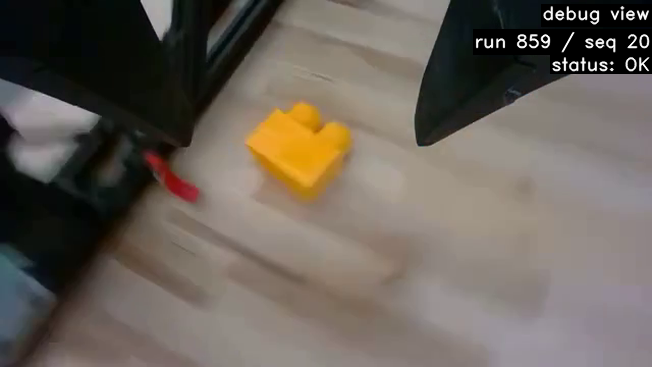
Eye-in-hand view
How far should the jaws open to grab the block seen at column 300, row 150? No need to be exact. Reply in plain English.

The block seen at column 300, row 150 has a width of 7 cm.

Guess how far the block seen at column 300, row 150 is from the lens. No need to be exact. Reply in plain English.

The camera sees the block seen at column 300, row 150 at a depth of 24 cm.

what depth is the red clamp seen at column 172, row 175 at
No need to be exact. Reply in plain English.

The red clamp seen at column 172, row 175 lies at roughly 27 cm from the camera.

